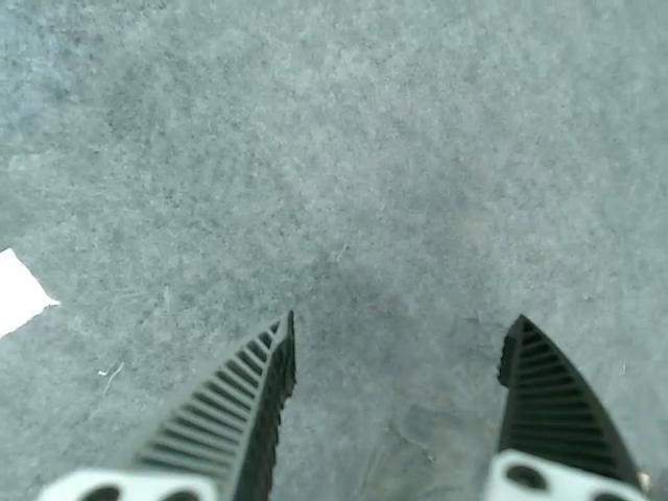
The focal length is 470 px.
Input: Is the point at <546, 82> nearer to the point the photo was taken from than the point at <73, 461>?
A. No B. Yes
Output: A
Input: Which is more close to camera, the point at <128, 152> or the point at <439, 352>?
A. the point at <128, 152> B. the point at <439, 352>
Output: A
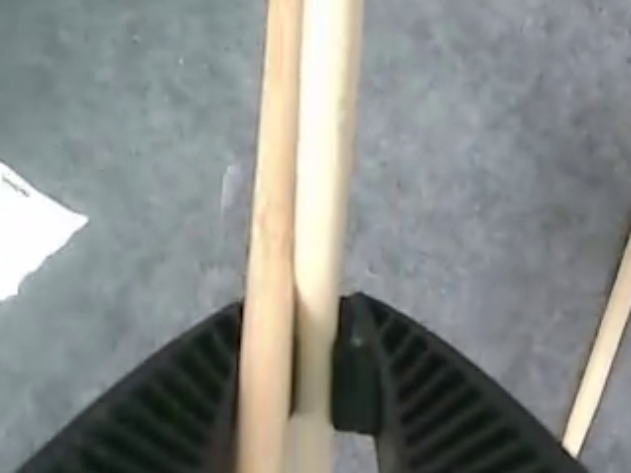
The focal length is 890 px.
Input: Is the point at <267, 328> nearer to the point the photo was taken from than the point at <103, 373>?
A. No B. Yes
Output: B
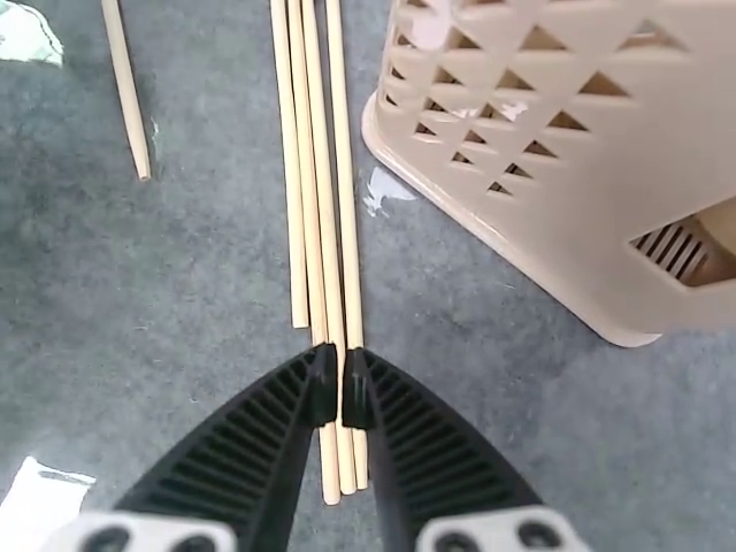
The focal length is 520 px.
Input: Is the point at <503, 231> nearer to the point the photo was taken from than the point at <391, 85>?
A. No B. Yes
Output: A
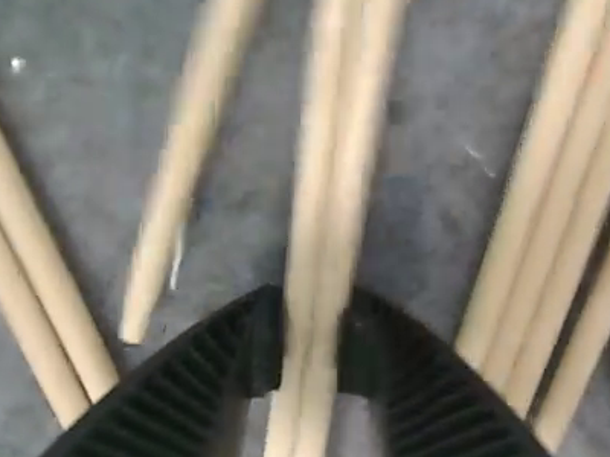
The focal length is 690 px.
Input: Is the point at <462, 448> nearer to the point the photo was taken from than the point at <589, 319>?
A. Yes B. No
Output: A
